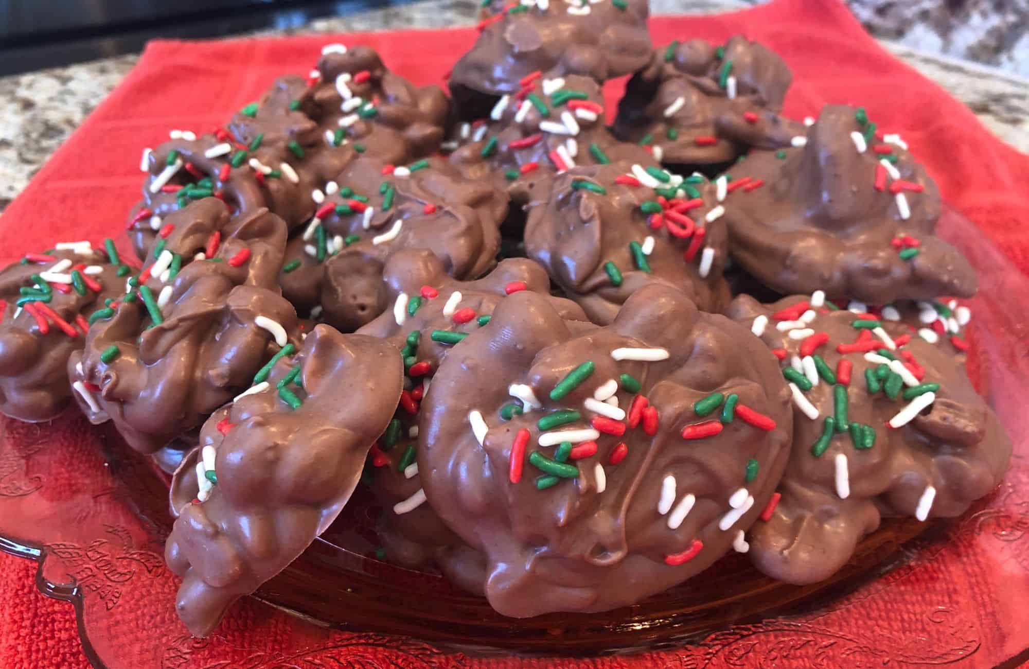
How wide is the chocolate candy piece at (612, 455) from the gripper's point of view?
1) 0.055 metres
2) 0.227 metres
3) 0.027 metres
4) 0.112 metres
1

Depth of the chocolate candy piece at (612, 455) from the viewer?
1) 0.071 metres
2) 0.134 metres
2

